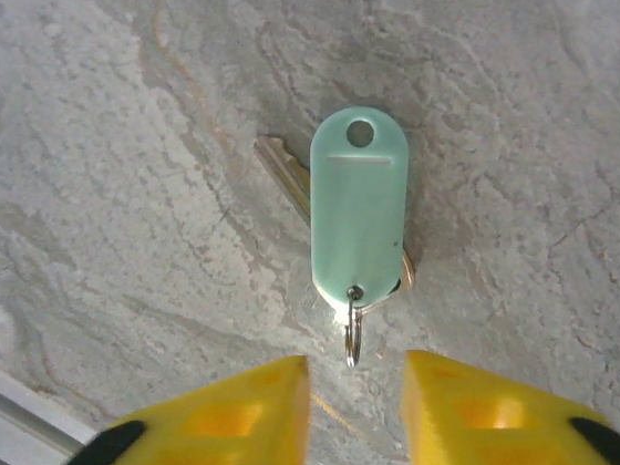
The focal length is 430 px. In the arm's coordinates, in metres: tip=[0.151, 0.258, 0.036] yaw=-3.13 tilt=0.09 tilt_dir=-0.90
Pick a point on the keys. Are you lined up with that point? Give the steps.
Keys: at (358, 209)
Spot straight below the gripper: (360, 315)
Offset right in the image ~ 0.000 m
Offset up in the image ~ 0.030 m
Image right, in the arm's axes = (cos(yaw), sin(yaw)) = (cos(-3.13), sin(-3.13)) = (-1.000, -0.012)
Image up, in the arm's axes = (-sin(yaw), cos(yaw)) = (0.012, -1.000)
Move = offset right * image right + offset up * image up = 0.000 * (-1.000, -0.012) + 0.030 * (0.012, -1.000) = (0.000, -0.030) m
New position = tip + move = (0.151, 0.258) + (0.000, -0.030) = (0.151, 0.228) m
Distance to move = sqrt(0.000**2 + (-0.030)**2) = 0.030 m
Lined up (within 0.02 m)? 0.030 >= 0.02, so no
